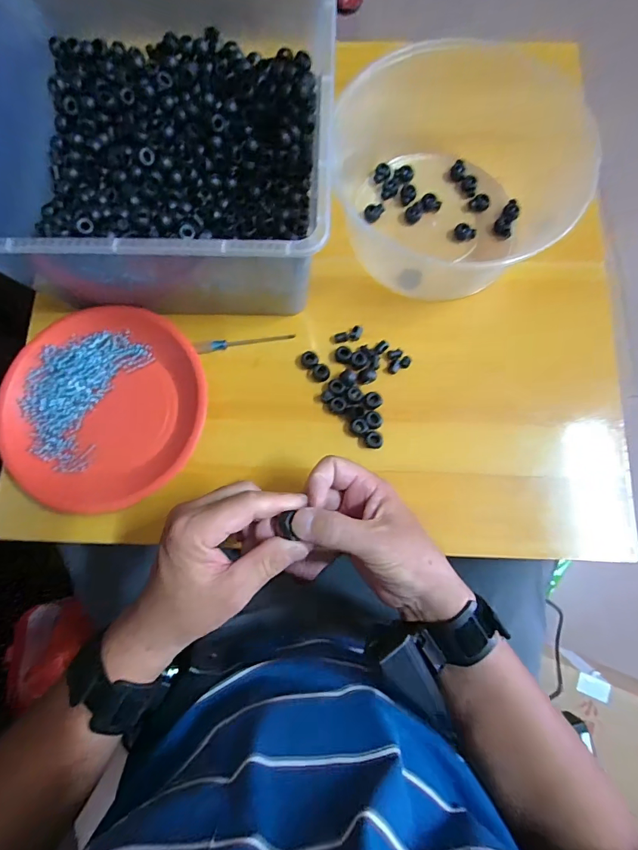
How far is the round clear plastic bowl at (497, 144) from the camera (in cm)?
42.0
